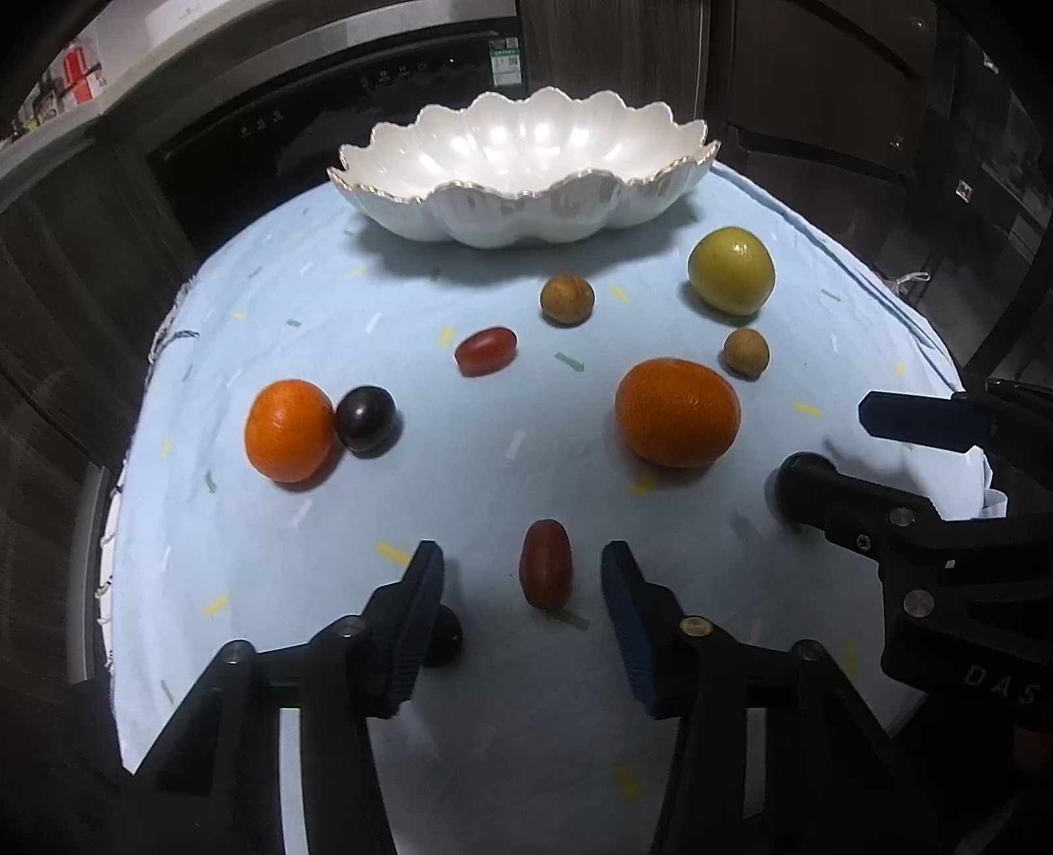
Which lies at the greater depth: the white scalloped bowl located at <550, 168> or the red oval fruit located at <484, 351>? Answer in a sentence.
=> Comparing the red oval fruit located at <484, 351> and the white scalloped bowl located at <550, 168>, the more distant object is the white scalloped bowl.
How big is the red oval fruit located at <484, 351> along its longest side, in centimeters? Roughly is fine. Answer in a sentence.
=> Taking its longest dimension, the red oval fruit located at <484, 351> measures about 3 cm.
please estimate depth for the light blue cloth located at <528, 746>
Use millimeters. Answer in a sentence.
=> The distance between the lens and the light blue cloth located at <528, 746> is 103 mm.
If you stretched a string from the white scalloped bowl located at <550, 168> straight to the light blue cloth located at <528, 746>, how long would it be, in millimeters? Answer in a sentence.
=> Measured in 3D, the distance from the white scalloped bowl located at <550, 168> to the light blue cloth located at <528, 746> is 395 mm.
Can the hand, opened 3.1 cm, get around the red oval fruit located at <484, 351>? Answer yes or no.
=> Yes.
